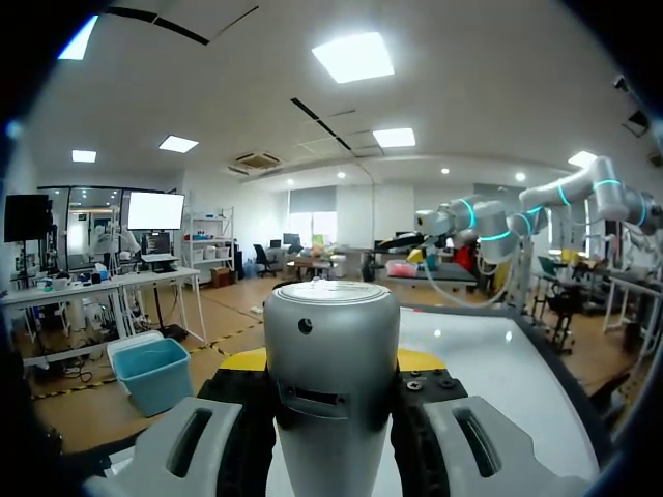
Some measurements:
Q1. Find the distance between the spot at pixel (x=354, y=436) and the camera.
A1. I'd say 6.6cm.

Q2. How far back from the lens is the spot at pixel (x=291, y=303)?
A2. Approximately 7.2cm.

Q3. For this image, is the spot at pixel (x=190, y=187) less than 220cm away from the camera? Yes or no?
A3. no

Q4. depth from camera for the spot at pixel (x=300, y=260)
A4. 238.4cm or so.

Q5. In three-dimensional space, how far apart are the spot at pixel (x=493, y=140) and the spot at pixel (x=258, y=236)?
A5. Looks like 584.2cm.

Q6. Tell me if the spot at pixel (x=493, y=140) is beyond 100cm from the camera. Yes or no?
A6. yes

